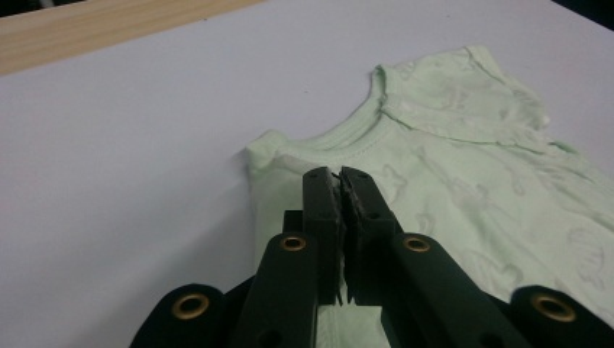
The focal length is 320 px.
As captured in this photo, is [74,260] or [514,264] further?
[514,264]

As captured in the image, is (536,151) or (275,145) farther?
(536,151)

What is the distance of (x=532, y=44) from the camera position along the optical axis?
31.1 centimetres

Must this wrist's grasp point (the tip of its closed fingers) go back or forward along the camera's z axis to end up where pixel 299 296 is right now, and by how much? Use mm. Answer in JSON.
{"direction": "back", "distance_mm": 57}

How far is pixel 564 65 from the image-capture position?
0.972 feet

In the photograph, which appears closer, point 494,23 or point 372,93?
point 372,93

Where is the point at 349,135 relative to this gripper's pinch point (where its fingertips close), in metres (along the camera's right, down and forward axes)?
(0.016, -0.031, 0.076)

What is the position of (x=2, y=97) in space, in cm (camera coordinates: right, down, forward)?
(-16.2, -4.0, 16.6)

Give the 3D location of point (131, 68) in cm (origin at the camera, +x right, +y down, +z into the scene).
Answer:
(-11.0, -6.6, 19.4)

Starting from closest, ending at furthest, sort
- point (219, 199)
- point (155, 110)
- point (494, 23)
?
point (219, 199)
point (155, 110)
point (494, 23)

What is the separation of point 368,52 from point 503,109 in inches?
4.26

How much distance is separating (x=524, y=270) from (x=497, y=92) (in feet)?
0.474

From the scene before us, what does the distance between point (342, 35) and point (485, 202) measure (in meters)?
0.170

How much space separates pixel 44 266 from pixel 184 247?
52 mm

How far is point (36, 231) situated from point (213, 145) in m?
0.084

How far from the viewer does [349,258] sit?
8.4 cm

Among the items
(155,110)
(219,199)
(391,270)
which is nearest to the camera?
(391,270)

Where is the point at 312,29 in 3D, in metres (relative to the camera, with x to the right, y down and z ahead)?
(0.004, -0.118, 0.255)

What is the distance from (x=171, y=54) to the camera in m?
0.209

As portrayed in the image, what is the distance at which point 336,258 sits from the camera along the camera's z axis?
79 mm

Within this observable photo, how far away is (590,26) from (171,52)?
0.451m

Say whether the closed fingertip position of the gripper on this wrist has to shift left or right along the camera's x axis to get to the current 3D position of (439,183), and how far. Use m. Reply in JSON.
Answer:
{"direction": "right", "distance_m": 0.064}

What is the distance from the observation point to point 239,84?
0.203 meters

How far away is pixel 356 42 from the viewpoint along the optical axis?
255 mm

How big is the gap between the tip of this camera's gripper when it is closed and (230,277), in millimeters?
58

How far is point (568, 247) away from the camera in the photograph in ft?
0.555

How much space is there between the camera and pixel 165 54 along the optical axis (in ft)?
0.681
